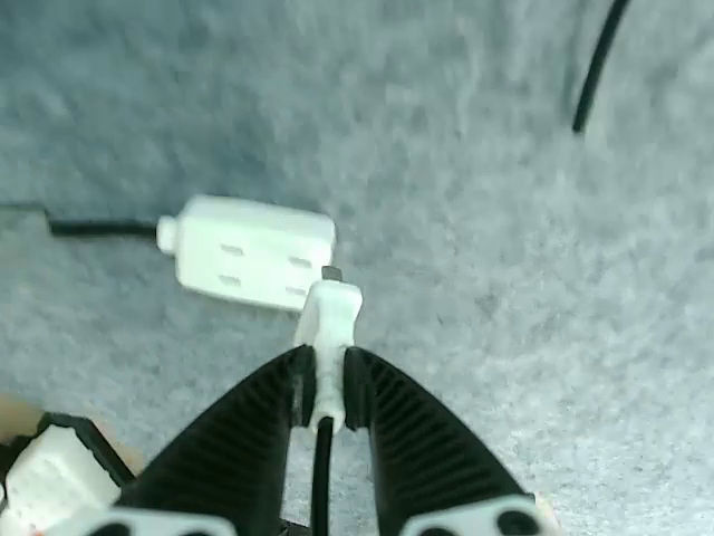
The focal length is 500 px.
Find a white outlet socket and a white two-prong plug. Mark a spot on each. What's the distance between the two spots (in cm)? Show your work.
White outlet socket: at (248, 252), depth ≈ 16.0 cm
White two-prong plug: at (328, 318), depth ≈ 13.9 cm
Gap across the image ≈ 3.3 cm
Depth gap = 16.0 - 13.9 = 2.1 cm
Straight-line distance = √(gap across the image² + depth gap²) = √(3.3² + 2.1²) = 3.9 cm
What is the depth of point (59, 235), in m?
0.170
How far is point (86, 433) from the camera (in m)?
0.223
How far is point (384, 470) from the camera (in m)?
0.091
